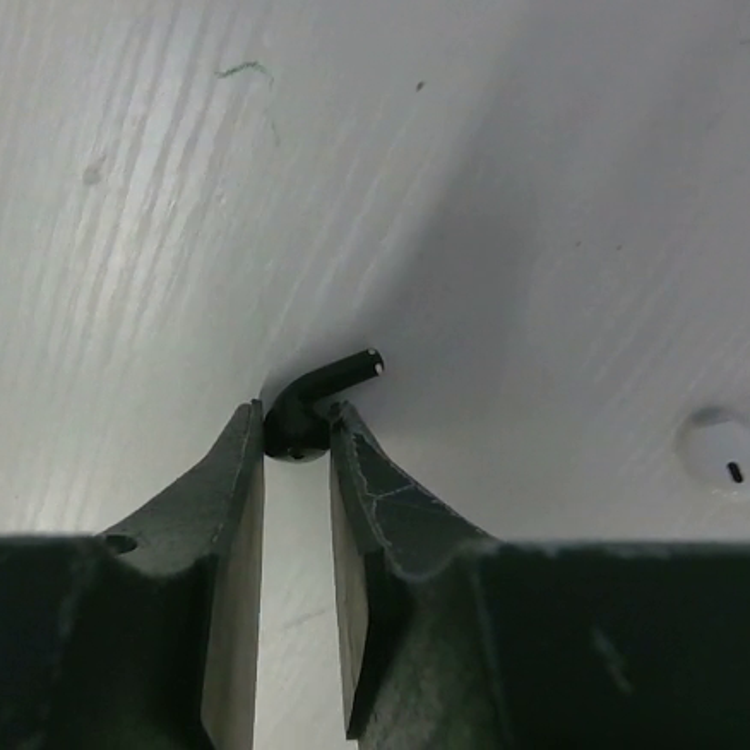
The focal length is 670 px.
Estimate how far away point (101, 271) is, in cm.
14.8
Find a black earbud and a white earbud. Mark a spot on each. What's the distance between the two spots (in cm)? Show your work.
Black earbud: at (298, 434), depth ≈ 14.8 cm
White earbud: at (725, 454), depth ≈ 13.4 cm
Offset across the image ≈ 8.6 cm
Depth offset = 14.8 − 13.4 = 1.4 cm
Straight-line distance = √(offset across the image² + depth offset²) = √(8.6² + 1.4²) = 8.7 cm
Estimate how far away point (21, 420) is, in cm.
16.6
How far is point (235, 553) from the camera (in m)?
0.077
